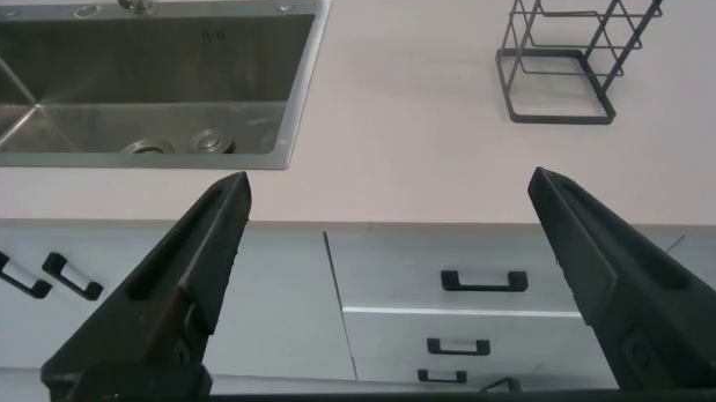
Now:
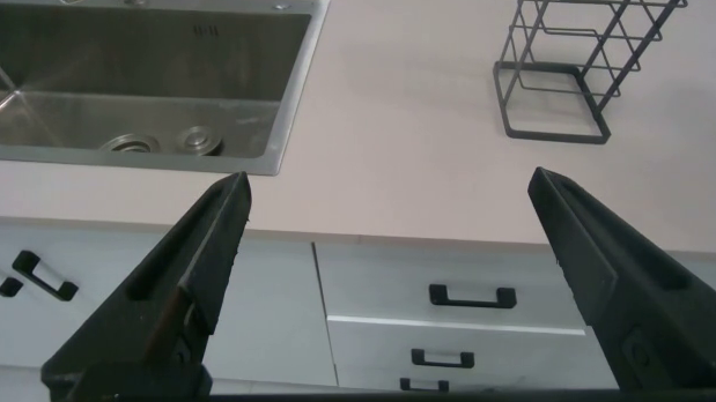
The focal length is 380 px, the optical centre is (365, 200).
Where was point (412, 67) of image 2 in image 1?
[415, 59]
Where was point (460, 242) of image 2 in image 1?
[468, 224]
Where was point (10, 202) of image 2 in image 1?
[38, 206]
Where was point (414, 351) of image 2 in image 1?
[430, 341]
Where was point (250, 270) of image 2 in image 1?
[265, 263]
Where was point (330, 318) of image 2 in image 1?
[345, 309]
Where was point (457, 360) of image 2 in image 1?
[473, 348]
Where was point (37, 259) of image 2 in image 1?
[64, 260]
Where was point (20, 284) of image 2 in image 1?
[49, 286]
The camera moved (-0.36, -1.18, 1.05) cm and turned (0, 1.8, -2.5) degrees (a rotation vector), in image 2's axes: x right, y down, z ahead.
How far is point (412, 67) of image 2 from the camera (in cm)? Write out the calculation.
Match in image 1: (415, 59)
Lens distortion: small
With the camera's turn undone = (415, 59) rotated by (0, -1.8, 2.5) degrees = (409, 62)
Disparity in y = 62 - 67 = -5 px, too small to triangulate
Estimated depth ≈ 55.0 cm
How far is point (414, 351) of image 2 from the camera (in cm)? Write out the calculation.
Match in image 1: (430, 341)
Lens distortion: small
With the camera's turn undone = (430, 341) rotated by (0, -1.8, 2.5) degrees = (412, 343)
Disparity in y = 343 - 351 = -8 px, too small to triangulate
Estimated depth ≈ 64.7 cm
